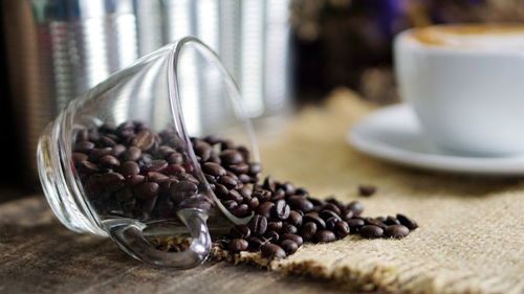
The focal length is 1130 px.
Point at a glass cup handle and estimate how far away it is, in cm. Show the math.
Pixel: (162, 257)
Edges: (117, 243), (210, 241)
Span in pixels = sqrt((210 - 117)^2 + (243 - 241)^2) = 93 px
Physical span ≈ 3.7 cm
Depth = focal length * physical span / span in pixels = 1130 * 3.7 / 93 = 45.0 cm
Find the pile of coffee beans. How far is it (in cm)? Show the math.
Pixel: (230, 175)
Edges: (72, 153), (406, 234)
Span in pixels = sqrt((406 - 72)^2 + (234 - 153)^2) = 344 px
Physical span ≈ 14.6 cm
Depth = focal length * physical span / span in pixels = 1130 * 14.6 / 344 = 48.0 cm
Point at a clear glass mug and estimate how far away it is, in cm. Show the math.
Pixel: (160, 106)
Edges: (97, 233), (209, 49)
Span in pixels = sqrt((209 - 97)^2 + (233 - 49)^2) = 215 px
Physical span ≈ 9.4 cm
Depth = focal length * physical span / span in pixels = 1130 * 9.4 / 215 = 49.4 cm
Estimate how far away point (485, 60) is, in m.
0.572
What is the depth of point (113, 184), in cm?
46.7
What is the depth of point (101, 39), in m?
0.576
